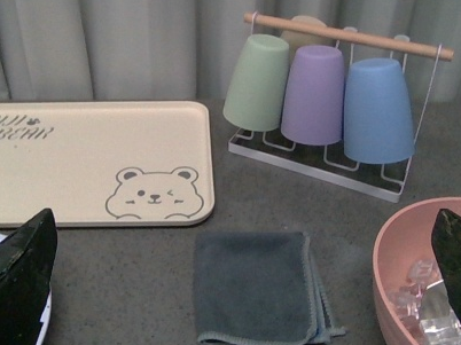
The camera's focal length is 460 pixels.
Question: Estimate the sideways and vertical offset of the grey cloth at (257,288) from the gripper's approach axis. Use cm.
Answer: Right: 4.7 cm / down: 28.6 cm

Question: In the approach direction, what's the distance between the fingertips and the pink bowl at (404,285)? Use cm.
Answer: Roughly 19.8 cm

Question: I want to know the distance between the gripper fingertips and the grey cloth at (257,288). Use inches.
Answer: Roughly 14.3 in

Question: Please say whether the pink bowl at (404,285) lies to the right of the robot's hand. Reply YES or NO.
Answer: YES

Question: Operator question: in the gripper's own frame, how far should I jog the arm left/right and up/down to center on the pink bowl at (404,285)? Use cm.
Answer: Right: 17.4 cm / down: 26.1 cm

